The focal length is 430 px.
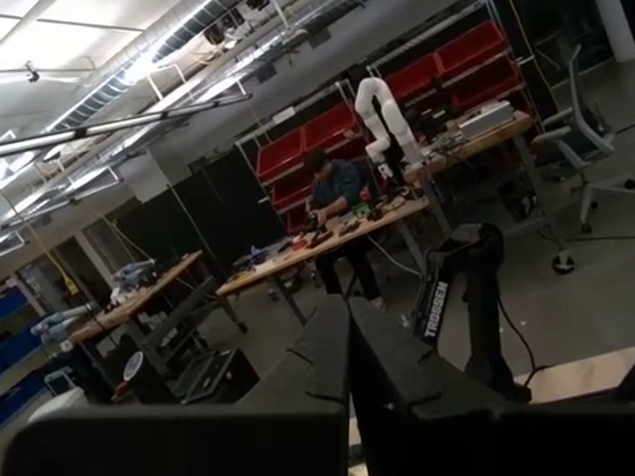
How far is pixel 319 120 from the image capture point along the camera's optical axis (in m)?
3.775

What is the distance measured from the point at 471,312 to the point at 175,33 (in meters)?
4.037

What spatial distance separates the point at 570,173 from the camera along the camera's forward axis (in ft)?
10.898

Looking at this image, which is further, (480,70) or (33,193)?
(33,193)

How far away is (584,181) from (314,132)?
7.118ft

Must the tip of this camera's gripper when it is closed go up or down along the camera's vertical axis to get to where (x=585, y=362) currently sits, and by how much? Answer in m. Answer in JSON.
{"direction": "down", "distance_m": 0.228}

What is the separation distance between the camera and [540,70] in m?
3.597

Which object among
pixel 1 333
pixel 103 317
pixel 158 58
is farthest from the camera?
pixel 1 333

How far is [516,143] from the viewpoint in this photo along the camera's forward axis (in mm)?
2339

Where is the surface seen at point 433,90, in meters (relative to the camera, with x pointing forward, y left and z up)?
(3.631, -0.982, 1.253)

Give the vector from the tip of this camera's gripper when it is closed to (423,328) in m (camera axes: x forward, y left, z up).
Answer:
(0.561, -0.157, -0.123)

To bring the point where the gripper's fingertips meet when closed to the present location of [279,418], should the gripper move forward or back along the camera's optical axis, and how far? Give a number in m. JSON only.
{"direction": "back", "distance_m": 0.074}

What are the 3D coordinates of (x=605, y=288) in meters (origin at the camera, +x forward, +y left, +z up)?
(2.230, -1.517, -0.269)

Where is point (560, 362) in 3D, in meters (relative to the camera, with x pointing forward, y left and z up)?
(1.948, -1.118, -0.576)

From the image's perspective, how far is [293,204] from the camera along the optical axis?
12.329 ft

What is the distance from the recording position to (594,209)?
3008 millimetres

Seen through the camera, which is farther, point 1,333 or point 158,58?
point 1,333

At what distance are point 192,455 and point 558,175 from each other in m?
3.810

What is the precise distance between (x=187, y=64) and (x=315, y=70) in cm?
147.9

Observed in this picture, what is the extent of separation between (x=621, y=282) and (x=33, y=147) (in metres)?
3.809

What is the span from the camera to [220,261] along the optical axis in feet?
15.753

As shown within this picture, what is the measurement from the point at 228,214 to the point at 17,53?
227.1 cm

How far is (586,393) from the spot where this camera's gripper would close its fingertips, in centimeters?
85.5

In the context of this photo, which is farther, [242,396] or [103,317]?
[103,317]

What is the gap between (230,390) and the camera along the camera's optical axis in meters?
2.486

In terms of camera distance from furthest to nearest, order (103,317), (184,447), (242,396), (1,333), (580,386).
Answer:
(1,333) → (103,317) → (242,396) → (580,386) → (184,447)

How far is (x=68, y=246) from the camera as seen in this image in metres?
5.180
